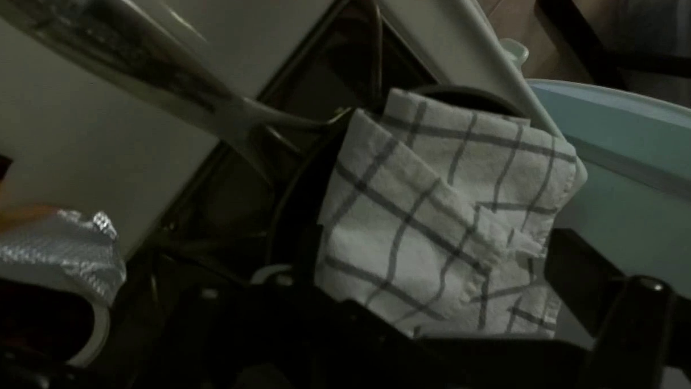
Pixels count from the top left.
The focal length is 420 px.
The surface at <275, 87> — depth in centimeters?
28.0
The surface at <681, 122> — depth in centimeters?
39.9
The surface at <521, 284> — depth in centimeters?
26.4
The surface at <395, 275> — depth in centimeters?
21.3
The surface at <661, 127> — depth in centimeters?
40.6
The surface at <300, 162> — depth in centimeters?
22.4
